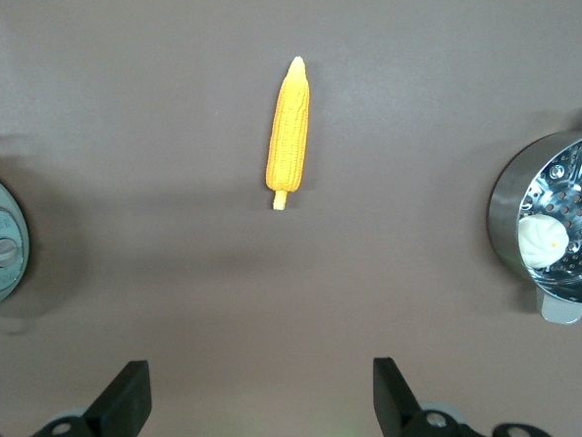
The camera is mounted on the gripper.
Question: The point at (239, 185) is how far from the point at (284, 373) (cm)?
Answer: Approx. 32.5 centimetres

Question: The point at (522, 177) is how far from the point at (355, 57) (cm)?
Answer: Approx. 27.9 centimetres

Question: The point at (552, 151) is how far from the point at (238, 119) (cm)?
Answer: Approx. 42.3 centimetres

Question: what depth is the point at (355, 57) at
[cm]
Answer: Approx. 53.0 centimetres

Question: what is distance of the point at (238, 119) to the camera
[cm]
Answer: Approx. 55.1 centimetres

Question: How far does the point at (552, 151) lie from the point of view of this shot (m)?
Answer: Approx. 0.495 metres

